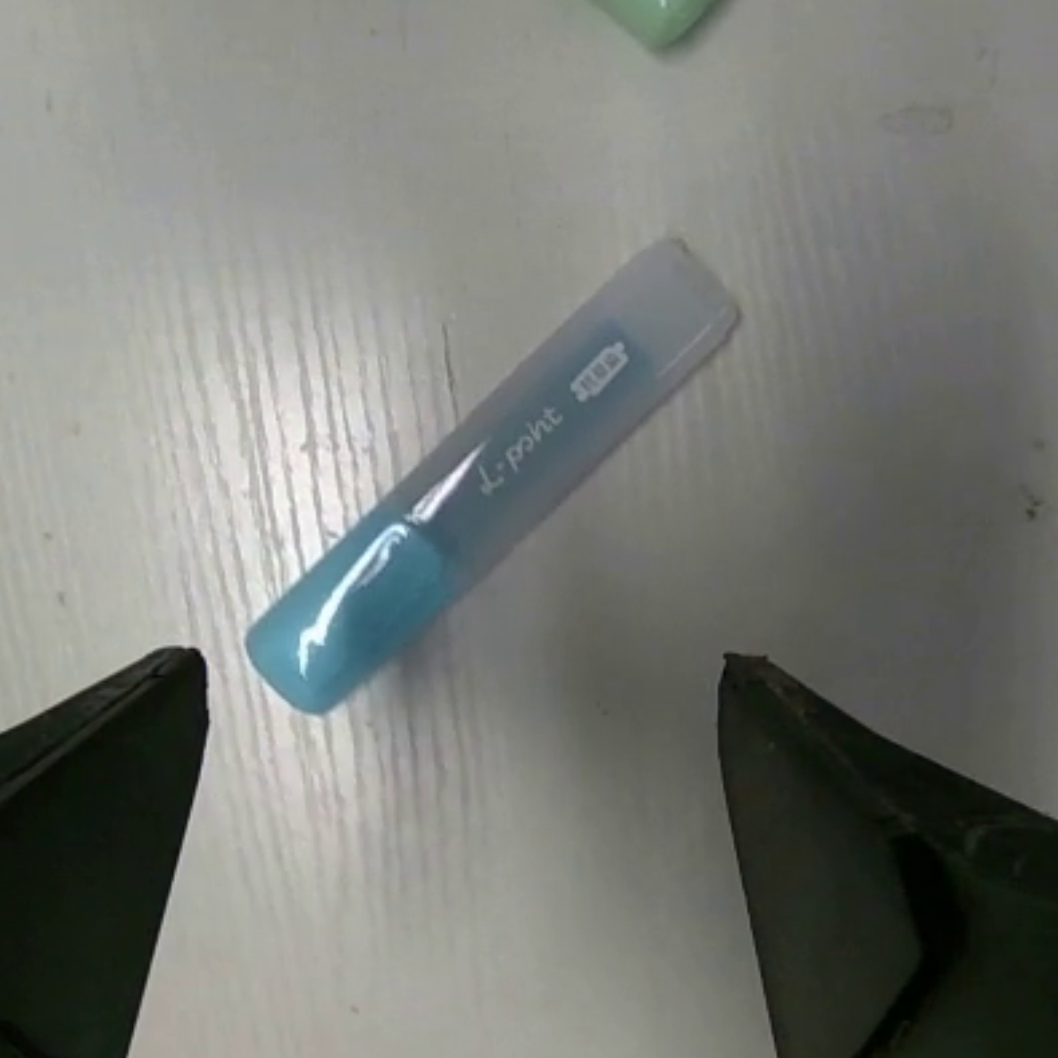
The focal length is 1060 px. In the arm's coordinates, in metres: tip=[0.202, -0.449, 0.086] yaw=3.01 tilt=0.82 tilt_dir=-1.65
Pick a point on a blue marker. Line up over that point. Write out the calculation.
Blue marker: at (660, 320)
Spot straight below the gripper: (490, 617)
Offset right in the image ≈ 0.033 m
Offset up in the image ≈ 0.060 m
Image right, in the arm's axes = (cos(yaw), sin(yaw)) = (cos(3.01), sin(3.01)) = (-0.991, 0.131)
Image up, in the arm's axes = (-sin(yaw), cos(yaw)) = (-0.131, -0.991)
Move = offset right × image right + offset up × image up = 0.033 × (-0.991, 0.131) + 0.060 × (-0.131, -0.991) = (-0.041, -0.055) m
Target = tip + move = (0.202, -0.449) + (-0.041, -0.055) = (0.161, -0.504) m
Length of the move = √((-0.041)² + (-0.055)²) = 0.069 m
Lined up to begin with (within 0.02 m)? 0.069 ≥ 0.02, so no
